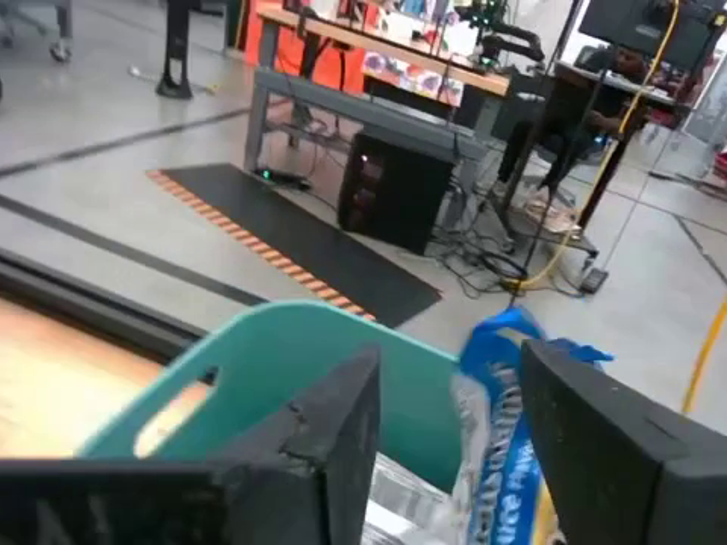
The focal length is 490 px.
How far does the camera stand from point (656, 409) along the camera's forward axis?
6.8 centimetres

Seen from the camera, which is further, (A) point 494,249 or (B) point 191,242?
(A) point 494,249

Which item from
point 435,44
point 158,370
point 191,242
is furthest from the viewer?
point 435,44

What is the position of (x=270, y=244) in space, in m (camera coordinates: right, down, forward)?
(-0.384, -0.117, 2.097)

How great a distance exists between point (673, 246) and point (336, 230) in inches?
106.01

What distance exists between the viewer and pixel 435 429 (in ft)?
0.747

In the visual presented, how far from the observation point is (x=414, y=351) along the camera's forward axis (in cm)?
22.3

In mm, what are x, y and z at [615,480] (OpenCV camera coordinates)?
(35, 29, 65)

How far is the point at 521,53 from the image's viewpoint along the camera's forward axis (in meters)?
2.485

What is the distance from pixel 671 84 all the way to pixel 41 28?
3.973 meters

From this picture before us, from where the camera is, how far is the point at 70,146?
2.422 meters

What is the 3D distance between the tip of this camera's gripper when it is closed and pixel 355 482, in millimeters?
40

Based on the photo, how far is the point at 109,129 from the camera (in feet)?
8.840

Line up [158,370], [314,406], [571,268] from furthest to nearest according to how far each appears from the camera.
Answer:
[571,268], [158,370], [314,406]

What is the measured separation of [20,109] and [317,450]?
3.214 metres

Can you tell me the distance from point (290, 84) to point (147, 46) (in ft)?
8.570

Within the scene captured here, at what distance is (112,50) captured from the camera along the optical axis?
4021 mm

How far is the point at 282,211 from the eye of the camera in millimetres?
2389

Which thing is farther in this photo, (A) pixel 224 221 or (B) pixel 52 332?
(A) pixel 224 221

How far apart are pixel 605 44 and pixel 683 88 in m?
0.440

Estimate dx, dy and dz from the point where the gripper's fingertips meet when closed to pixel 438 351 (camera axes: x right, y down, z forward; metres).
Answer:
(0.015, 0.017, 0.113)

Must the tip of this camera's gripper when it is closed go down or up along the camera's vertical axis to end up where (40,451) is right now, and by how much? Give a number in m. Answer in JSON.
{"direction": "down", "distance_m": 0.060}

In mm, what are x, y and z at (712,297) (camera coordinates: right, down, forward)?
(2142, 153, 2831)

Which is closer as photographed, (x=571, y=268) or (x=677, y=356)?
(x=677, y=356)

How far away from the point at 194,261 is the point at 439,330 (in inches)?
37.31

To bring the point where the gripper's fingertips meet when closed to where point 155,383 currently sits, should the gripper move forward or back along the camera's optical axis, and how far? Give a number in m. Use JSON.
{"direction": "forward", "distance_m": 0.065}

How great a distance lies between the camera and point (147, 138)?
272.7 cm
